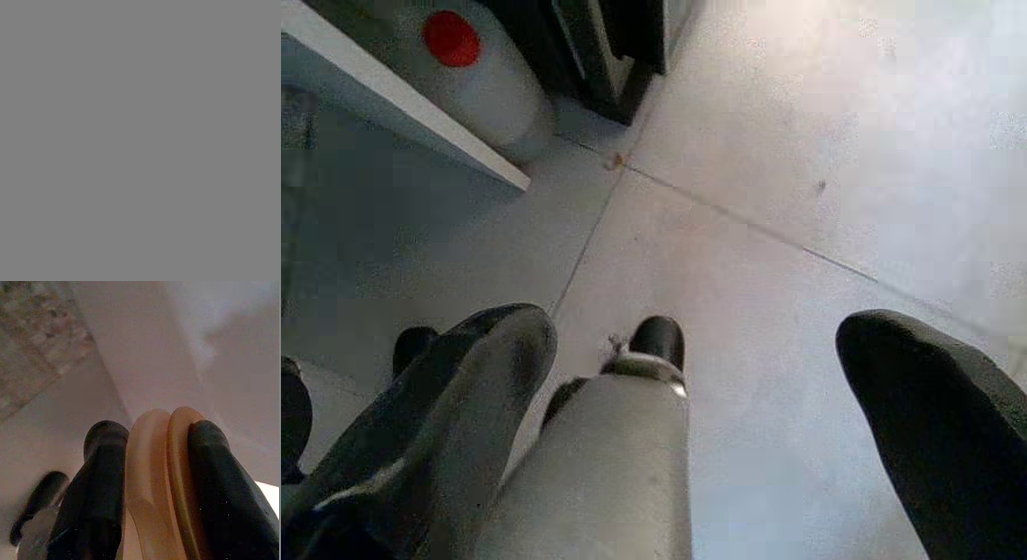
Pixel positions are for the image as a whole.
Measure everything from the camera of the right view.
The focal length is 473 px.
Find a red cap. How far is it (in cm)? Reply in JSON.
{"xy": [452, 39], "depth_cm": 38.8}
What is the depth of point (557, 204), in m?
0.62
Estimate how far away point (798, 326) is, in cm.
61.3
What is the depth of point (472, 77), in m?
0.43
